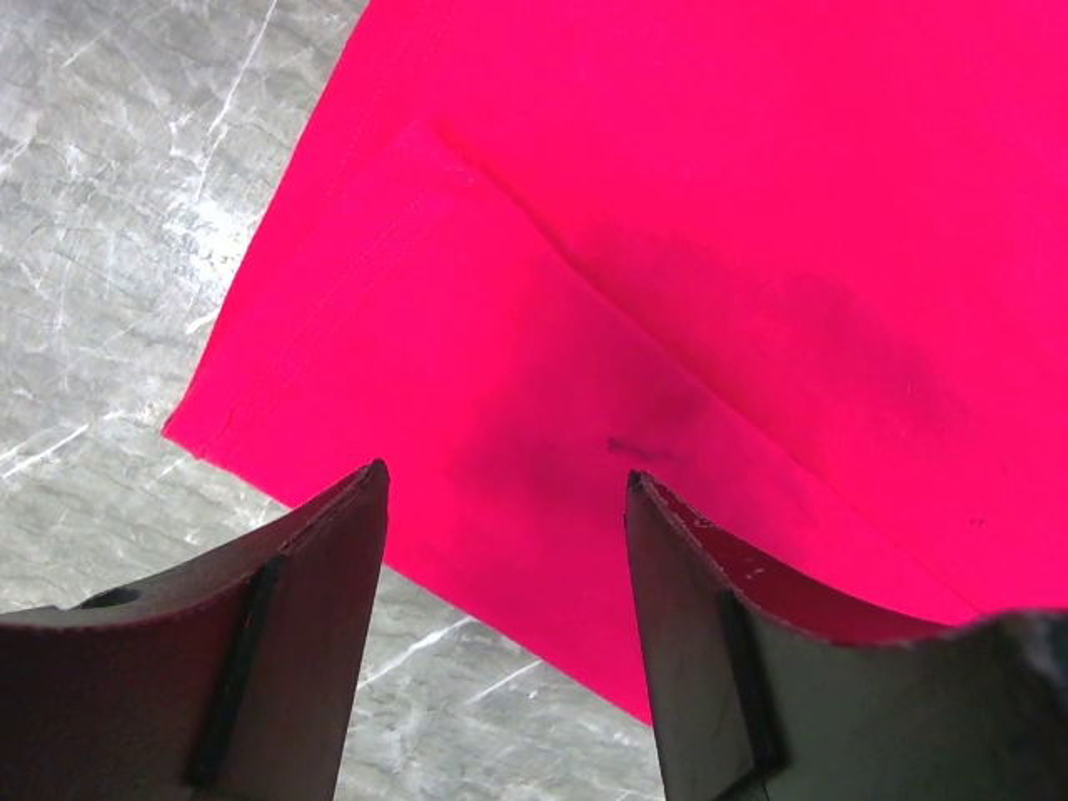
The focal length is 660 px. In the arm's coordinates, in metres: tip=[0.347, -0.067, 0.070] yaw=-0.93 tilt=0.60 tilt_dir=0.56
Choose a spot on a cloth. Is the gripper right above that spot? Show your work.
Cloth: pixel (736, 249)
Going straight down, the gripper lands at: (504, 410)
Gap right in the image ≈ 0.068 m
Gap up in the image ≈ 0.050 m
Image right, in the arm's axes = (cos(yaw), sin(yaw)) = (cos(-0.93), sin(-0.93)) = (0.598, -0.802)
Image up, in the arm's axes = (-sin(yaw), cos(yaw)) = (0.802, 0.598)
Move = gap right × image right + gap up × image up = 0.068 × (0.598, -0.802) + 0.050 × (0.802, 0.598) = (0.081, -0.025) m
New position = tip + move = (0.347, -0.067) + (0.081, -0.025) = (0.428, -0.092) m
Distance to move = √(0.081² + (-0.025)²) = 0.085 m
Lined up (within 0.02 m)? 0.085 ≥ 0.02, so no
